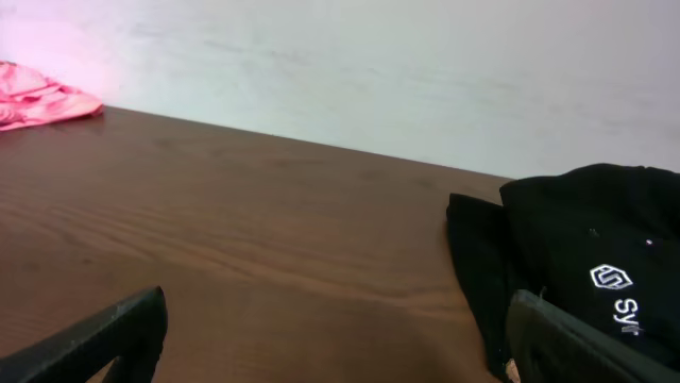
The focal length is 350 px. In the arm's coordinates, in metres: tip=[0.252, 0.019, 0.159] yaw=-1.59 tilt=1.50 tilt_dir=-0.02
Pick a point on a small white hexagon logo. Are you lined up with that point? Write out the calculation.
Small white hexagon logo: at (611, 279)
Going straight down, the gripper lands: below the picture
Offset right in the picture: about 0.197 m
Offset up in the picture: about 0.114 m
Picture right, in the arm's axes = (cos(yaw), sin(yaw)) = (cos(-1.59), sin(-1.59)) = (-0.019, -1.000)
Picture up, in the arm's axes = (-sin(yaw), cos(yaw)) = (1.000, -0.019)
Move = offset right * picture right + offset up * picture up = 0.197 * (-0.019, -1.000) + 0.114 * (1.000, -0.019) = (0.110, -0.199) m
Goal = tip + move = (0.252, 0.019) + (0.110, -0.199) = (0.362, -0.180) m
Distance to move = sqrt(0.110^2 + (-0.199)^2) = 0.227 m
Lined up (within 0.02 m)? 0.227 >= 0.02, so no
